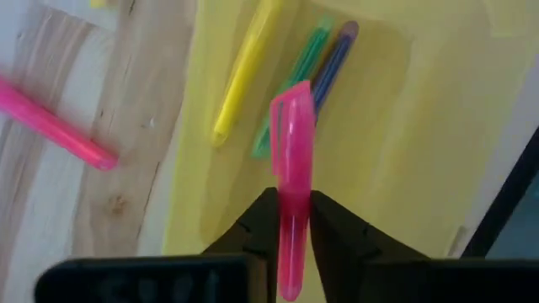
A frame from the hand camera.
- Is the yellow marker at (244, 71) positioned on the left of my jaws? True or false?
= true
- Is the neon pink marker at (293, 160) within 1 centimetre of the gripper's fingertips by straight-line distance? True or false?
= false
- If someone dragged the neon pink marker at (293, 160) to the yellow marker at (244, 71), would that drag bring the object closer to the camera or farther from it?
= farther
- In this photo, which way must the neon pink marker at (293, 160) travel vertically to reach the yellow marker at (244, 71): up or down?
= up
